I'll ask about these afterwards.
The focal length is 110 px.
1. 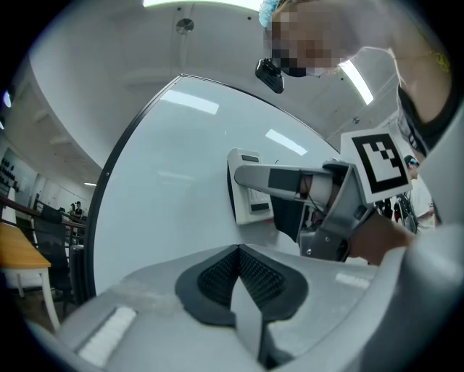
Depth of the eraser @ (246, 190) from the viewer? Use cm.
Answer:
14.7 centimeters
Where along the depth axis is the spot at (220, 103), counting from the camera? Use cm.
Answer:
24.5 centimeters
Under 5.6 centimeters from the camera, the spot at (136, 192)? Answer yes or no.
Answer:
no
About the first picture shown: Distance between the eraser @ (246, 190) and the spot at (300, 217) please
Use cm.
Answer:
8.5 centimeters
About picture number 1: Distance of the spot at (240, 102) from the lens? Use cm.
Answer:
27.9 centimeters
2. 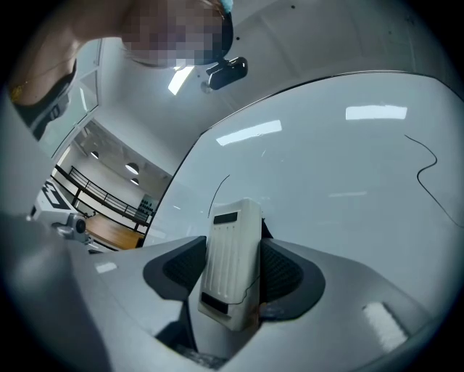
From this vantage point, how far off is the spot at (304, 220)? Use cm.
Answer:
9.6 centimeters
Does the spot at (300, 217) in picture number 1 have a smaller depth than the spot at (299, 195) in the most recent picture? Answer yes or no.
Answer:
no
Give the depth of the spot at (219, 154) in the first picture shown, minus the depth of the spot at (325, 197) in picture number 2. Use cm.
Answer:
10.6 centimeters
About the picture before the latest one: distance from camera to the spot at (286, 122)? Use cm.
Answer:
35.0 centimeters
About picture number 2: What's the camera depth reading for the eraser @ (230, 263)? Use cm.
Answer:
7.6 centimeters
